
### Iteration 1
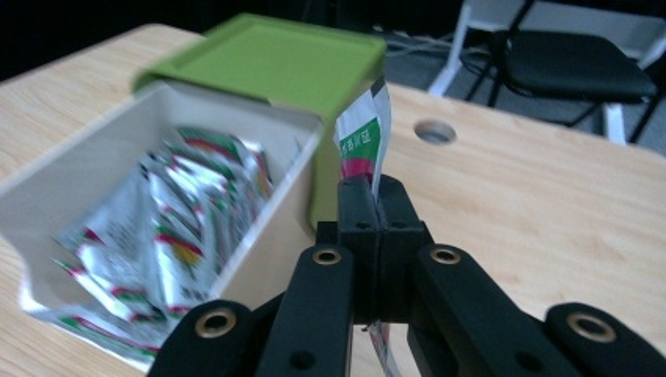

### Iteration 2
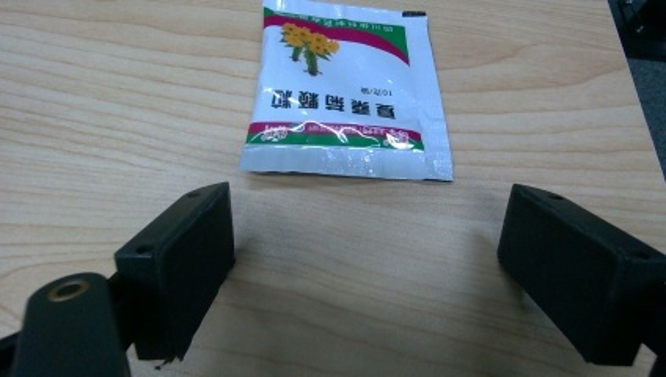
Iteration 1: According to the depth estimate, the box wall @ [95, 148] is 0.211 meters from the camera.
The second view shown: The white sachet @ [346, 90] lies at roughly 0.124 meters from the camera.
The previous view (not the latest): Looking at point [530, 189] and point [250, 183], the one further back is point [530, 189].
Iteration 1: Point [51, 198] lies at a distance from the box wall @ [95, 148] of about 0.038 meters.
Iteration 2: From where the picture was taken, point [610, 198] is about 0.111 meters away.
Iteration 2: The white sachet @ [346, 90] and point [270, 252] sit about 0.063 meters from each other.
